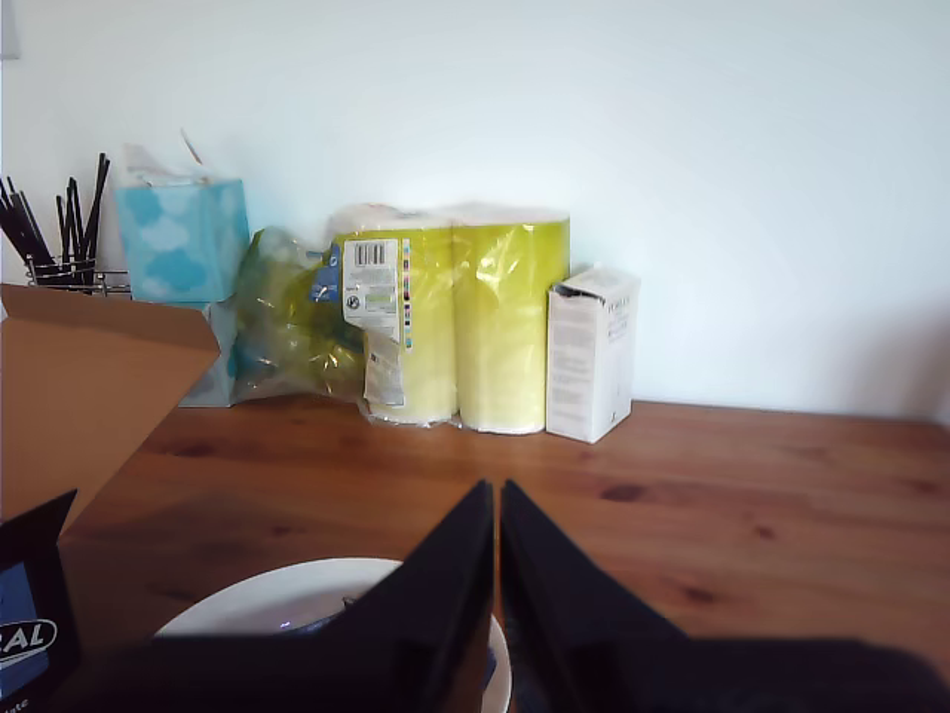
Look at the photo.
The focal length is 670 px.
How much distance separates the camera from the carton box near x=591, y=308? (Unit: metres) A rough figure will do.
0.61 metres

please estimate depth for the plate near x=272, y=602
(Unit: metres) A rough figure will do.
0.39 metres

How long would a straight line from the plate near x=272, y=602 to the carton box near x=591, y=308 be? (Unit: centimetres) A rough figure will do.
36 centimetres

